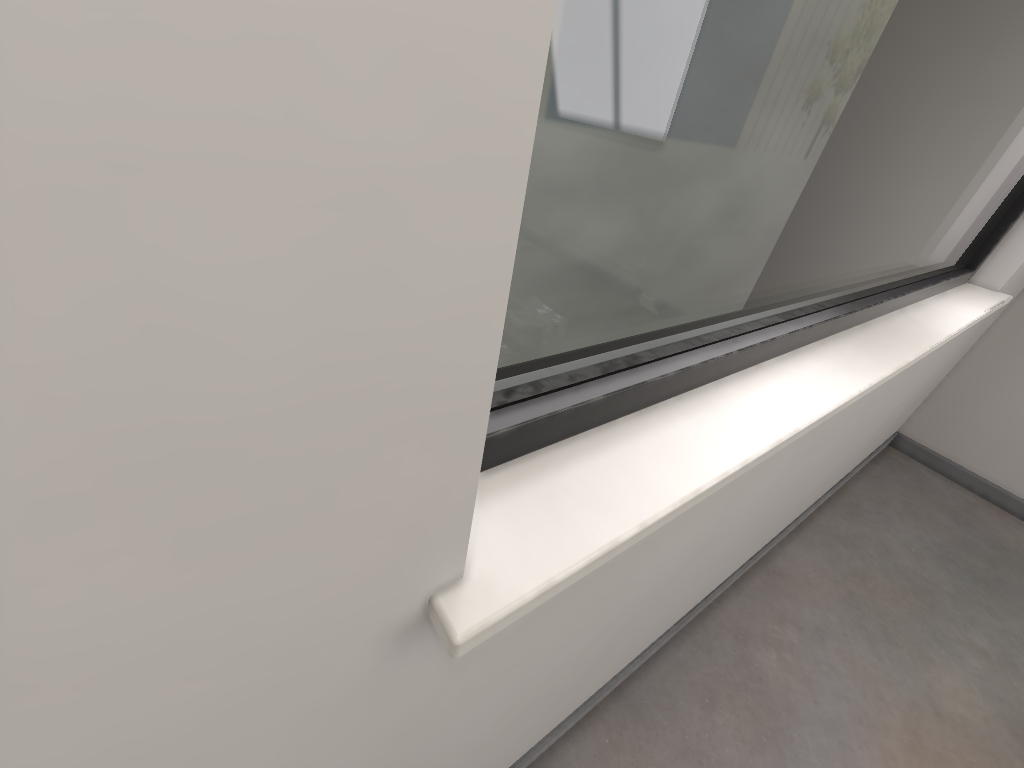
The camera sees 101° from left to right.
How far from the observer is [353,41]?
115 millimetres

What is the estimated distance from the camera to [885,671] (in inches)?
58.17

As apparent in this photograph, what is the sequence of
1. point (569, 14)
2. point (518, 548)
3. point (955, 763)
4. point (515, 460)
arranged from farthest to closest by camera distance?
point (569, 14)
point (955, 763)
point (515, 460)
point (518, 548)

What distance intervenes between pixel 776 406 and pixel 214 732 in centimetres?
68.8

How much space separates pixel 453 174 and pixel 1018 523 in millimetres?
3502

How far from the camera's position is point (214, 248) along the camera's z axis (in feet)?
0.40

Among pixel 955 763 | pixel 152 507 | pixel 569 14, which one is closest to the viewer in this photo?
pixel 152 507

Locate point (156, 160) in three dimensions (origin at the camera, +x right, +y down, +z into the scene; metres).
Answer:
(-0.088, -0.056, 0.105)

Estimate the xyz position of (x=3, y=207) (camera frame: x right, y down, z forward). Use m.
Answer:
(-0.115, -0.040, 0.096)

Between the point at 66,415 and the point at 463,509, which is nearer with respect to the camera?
the point at 66,415

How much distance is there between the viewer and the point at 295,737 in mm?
315

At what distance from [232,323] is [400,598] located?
22.8 cm

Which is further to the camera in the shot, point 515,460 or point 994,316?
point 994,316

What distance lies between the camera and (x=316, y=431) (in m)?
0.18

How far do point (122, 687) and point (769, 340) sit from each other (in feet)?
2.61

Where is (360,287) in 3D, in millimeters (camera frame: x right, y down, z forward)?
(-55, -35, 154)

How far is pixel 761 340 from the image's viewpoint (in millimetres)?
676

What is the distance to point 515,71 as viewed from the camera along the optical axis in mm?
143

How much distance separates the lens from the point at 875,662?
1.50m

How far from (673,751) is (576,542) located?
128.1 centimetres

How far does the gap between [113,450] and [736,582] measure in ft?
6.55

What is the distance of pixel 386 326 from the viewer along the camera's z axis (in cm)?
16.8

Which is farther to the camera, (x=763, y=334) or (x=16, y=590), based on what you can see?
(x=763, y=334)
